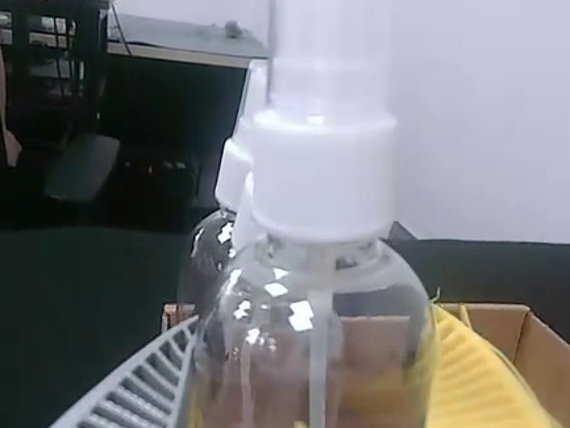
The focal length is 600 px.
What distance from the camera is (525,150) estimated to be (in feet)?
3.552

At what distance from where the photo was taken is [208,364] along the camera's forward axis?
103 mm

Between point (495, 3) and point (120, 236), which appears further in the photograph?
point (495, 3)

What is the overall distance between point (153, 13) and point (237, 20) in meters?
0.282

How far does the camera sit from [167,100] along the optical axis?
1816 millimetres

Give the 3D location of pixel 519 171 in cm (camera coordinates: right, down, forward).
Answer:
(43.2, -7.8, 109.7)

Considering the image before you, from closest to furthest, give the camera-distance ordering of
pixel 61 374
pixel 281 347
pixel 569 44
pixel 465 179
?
pixel 281 347 → pixel 61 374 → pixel 569 44 → pixel 465 179

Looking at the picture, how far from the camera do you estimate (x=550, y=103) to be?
1.029 meters

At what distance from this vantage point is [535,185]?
3.481 ft

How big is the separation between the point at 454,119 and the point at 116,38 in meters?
1.014

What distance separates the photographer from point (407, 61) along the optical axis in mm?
1442

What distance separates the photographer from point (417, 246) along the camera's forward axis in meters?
0.487

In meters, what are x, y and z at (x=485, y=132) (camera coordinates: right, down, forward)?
(0.399, -0.163, 1.185)

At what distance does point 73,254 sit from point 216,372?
30.5 cm

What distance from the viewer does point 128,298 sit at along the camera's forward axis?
0.344 meters

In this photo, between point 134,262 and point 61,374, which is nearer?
point 61,374

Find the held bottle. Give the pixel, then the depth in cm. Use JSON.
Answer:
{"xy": [312, 354], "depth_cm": 9.4}

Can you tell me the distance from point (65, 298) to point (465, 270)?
28.8 centimetres
